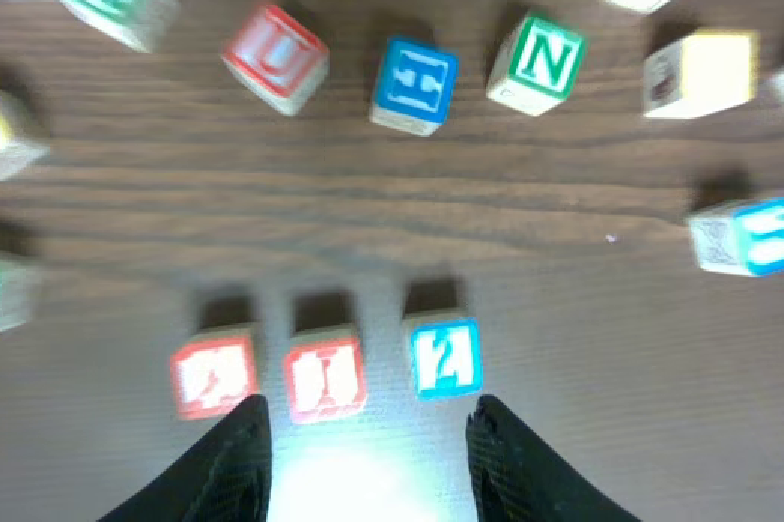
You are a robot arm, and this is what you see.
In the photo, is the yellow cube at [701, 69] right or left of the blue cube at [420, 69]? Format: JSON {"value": "right"}
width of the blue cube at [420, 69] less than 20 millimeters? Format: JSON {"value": false}
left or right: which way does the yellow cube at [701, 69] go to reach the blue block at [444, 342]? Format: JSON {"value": "left"}
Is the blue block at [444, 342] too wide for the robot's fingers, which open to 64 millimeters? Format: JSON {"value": false}
